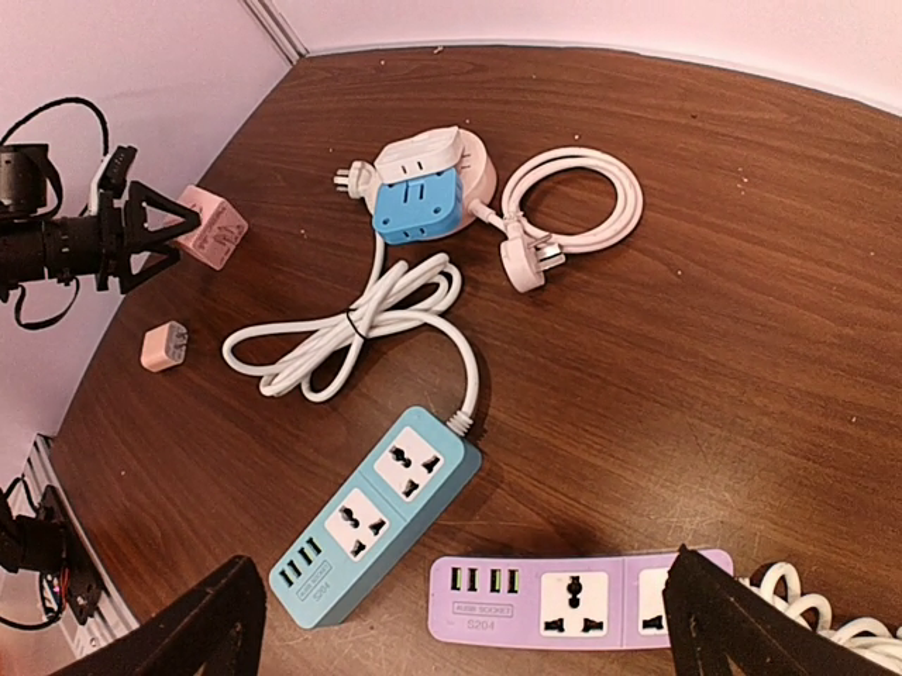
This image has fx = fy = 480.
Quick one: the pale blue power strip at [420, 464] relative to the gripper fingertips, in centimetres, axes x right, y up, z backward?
(-2.3, -2.0, -17.6)
